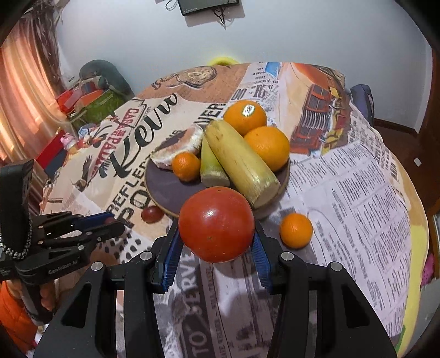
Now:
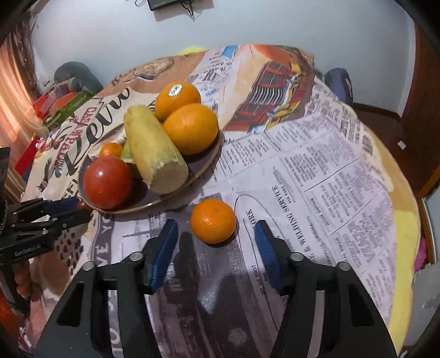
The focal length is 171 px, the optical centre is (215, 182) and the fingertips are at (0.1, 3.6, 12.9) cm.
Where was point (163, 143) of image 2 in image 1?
[260, 162]
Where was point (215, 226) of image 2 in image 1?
[302, 234]
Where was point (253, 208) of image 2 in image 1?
[320, 220]
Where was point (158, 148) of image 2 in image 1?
[259, 168]
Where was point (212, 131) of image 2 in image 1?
[287, 154]
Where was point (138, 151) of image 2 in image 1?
[239, 169]
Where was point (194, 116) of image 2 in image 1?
[274, 139]
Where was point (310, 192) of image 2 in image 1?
[356, 209]
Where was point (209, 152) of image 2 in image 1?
[283, 171]
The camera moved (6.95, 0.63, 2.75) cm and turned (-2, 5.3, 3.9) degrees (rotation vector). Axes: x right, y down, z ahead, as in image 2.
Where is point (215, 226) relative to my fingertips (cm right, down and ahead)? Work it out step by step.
In image 1: (302, 234)
Lens distortion: too large to triangulate
Estimated depth ≈ 11.6 cm
Right of the camera = (x - centre x) × depth / focal length = (215 - 215) × 11.6 / 171 = 0.0 cm
Down from the camera = (y - centre y) × depth / focal length = (226 - 182) × 11.6 / 171 = 3.0 cm
From the fingertips = (right, down, depth) - fingertips = (0.0, 3.0, 11.6) - (0.1, 3.6, 12.9) = (-0.1, -0.6, -1.3) cm
Would the fingertips close on that exact spot? yes
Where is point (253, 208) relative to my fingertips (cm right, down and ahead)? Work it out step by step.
In image 1: (320, 220)
Lens distortion: too large to triangulate
Estimated depth ≈ 13.8 cm
Right of the camera ≈ 3.2 cm
Down from the camera ≈ 2.2 cm
From the fingertips = (right, down, depth) - fingertips = (3.2, 2.2, 13.8) - (0.1, 3.6, 12.9) = (3.1, -1.4, 0.9) cm
Would the fingertips close on that exact spot? maybe
